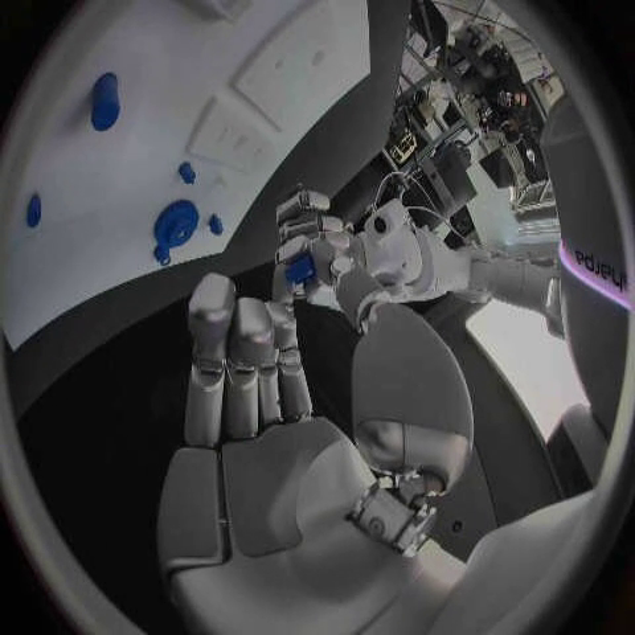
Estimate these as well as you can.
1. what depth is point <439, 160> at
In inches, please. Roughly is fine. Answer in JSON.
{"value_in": 35}
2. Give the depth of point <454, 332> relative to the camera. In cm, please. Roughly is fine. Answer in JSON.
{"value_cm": 203}
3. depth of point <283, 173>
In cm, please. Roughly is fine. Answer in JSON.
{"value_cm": 30}
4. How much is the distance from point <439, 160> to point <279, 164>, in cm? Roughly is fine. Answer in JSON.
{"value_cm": 132}
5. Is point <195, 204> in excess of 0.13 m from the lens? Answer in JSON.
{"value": true}
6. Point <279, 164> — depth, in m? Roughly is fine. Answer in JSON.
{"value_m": 0.27}
